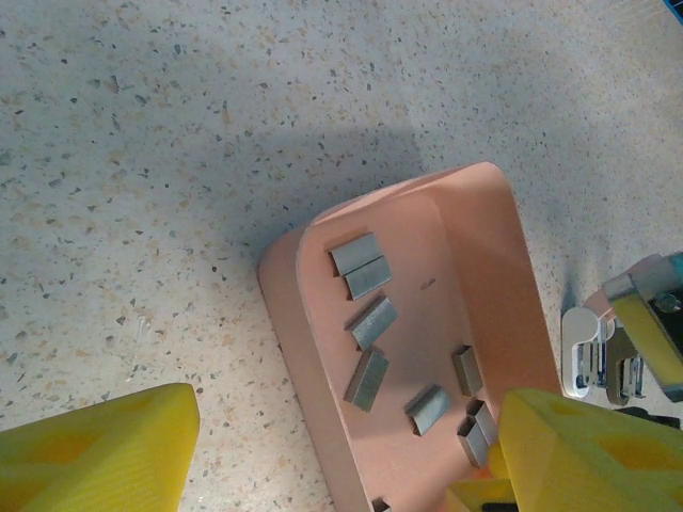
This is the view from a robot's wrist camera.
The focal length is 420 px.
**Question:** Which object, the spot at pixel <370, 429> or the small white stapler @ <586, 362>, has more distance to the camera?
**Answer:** The small white stapler @ <586, 362>.

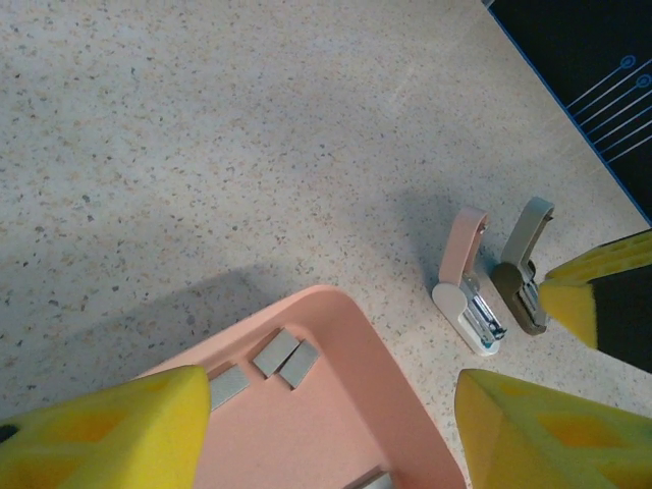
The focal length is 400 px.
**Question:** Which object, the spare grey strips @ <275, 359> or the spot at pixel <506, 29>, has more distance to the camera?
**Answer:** The spot at pixel <506, 29>.

